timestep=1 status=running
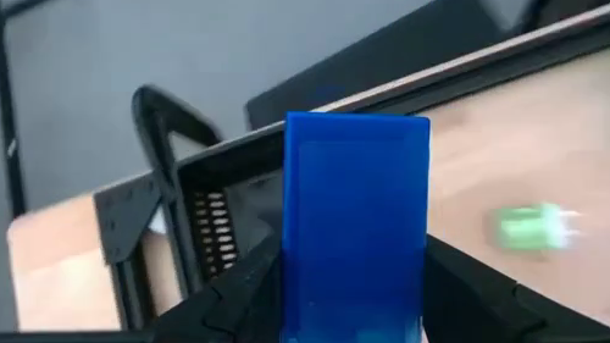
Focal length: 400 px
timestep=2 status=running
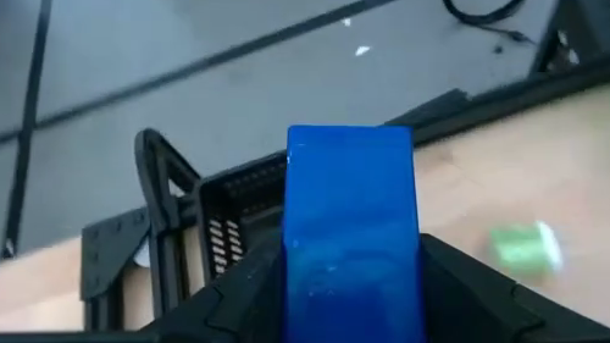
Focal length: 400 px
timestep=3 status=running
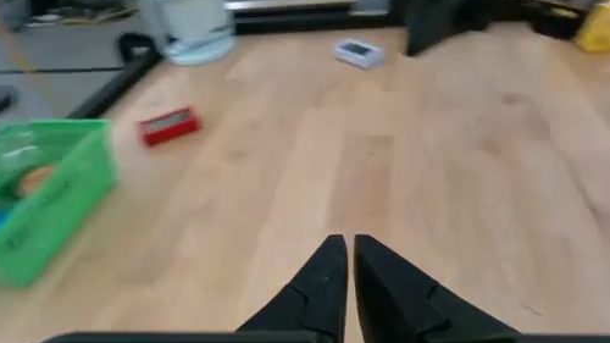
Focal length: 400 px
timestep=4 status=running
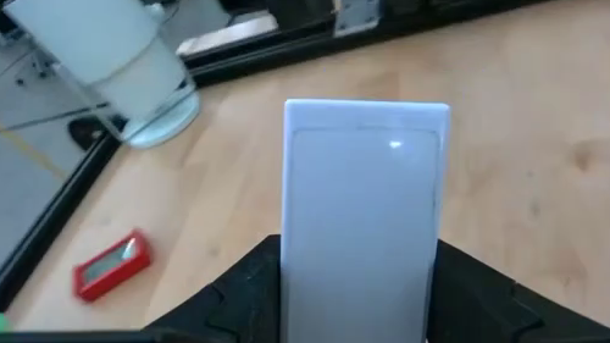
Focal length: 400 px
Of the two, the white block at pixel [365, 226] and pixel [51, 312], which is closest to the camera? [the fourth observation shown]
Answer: white block at pixel [365, 226]
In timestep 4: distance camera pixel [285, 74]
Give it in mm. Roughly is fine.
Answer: 467
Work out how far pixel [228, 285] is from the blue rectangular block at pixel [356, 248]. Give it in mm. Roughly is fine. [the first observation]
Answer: 33
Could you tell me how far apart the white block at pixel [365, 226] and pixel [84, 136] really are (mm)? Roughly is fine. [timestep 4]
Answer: 519
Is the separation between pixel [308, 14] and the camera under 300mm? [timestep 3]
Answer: nope
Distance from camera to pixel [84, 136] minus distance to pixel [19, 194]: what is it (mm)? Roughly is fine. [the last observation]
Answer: -1796
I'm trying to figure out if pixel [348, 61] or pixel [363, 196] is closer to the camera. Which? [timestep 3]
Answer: pixel [363, 196]
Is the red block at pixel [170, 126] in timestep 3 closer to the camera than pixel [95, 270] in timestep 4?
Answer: nope
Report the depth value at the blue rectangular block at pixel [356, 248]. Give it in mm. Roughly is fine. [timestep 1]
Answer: 93
